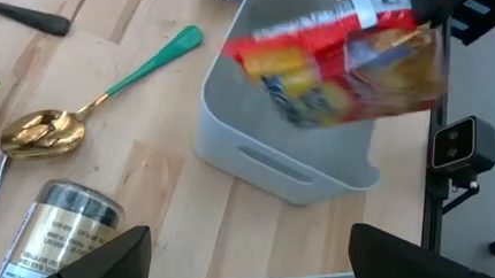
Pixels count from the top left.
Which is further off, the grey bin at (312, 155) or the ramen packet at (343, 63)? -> grey bin
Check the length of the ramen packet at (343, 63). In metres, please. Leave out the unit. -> 0.089
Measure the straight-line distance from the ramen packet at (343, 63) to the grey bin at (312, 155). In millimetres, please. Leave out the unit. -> 163
